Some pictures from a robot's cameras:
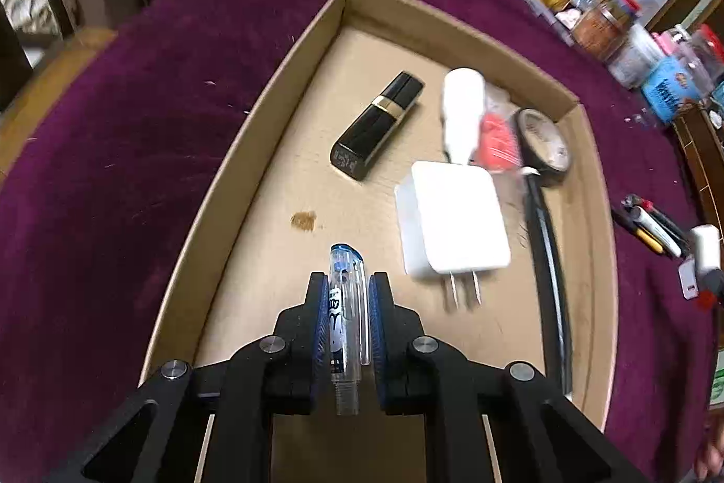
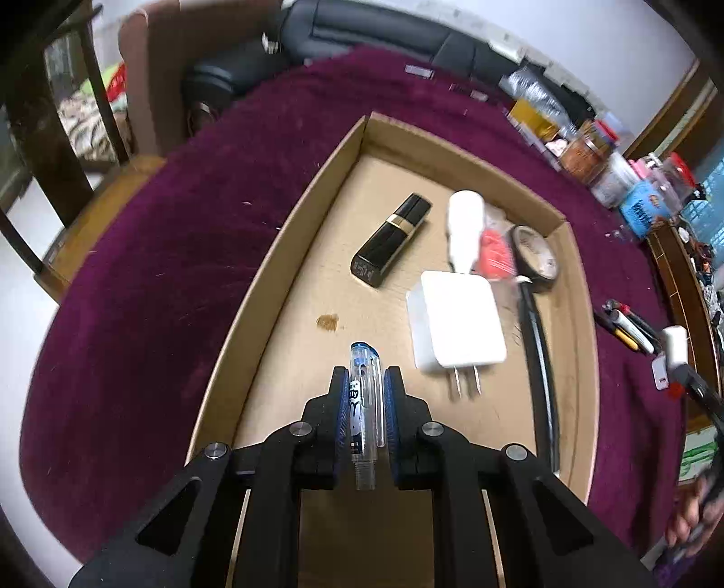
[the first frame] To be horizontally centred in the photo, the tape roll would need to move left.
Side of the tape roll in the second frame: right.
